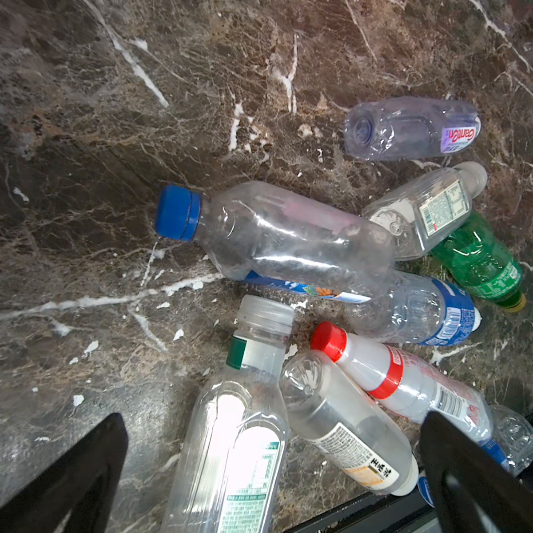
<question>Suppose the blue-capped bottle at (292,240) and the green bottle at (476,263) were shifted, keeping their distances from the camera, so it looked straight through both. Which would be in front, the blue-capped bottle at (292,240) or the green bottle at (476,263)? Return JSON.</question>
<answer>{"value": "the blue-capped bottle"}</answer>
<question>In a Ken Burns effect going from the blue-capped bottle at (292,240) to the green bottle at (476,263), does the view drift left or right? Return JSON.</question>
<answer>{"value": "right"}</answer>
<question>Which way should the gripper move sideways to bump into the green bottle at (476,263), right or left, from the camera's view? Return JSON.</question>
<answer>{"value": "right"}</answer>
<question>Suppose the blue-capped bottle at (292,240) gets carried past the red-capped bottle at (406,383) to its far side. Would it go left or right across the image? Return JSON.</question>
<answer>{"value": "right"}</answer>
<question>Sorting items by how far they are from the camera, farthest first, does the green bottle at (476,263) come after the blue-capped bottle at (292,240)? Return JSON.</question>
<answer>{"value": "no"}</answer>
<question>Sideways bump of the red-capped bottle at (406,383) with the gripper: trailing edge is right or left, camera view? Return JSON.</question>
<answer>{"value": "left"}</answer>
